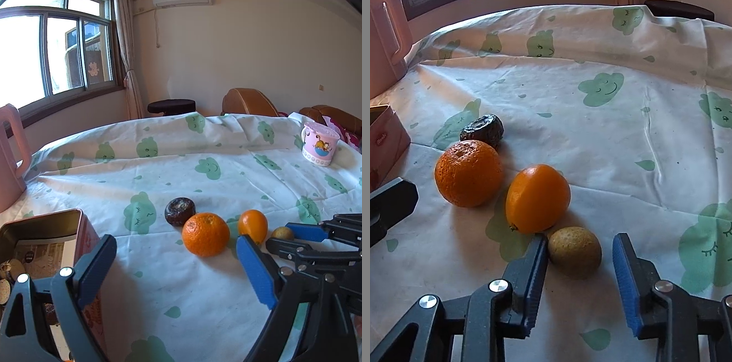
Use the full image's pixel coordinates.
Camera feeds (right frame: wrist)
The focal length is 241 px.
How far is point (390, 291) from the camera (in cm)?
10.9
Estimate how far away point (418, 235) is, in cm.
13.8
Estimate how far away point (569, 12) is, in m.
0.288
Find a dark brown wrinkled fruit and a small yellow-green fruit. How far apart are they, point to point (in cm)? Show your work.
Dark brown wrinkled fruit: pixel (481, 130), depth: about 17.0 cm
Small yellow-green fruit: pixel (574, 252), depth: about 10.6 cm
Gap in the image plane: about 10.0 cm
Depth gap = 17.0 - 10.6 = 6.4 cm
Total distance = sqrt(gap in the image plane^2 + depth gap^2) = sqrt(10.0^2 + 6.4^2) = 11.9 cm
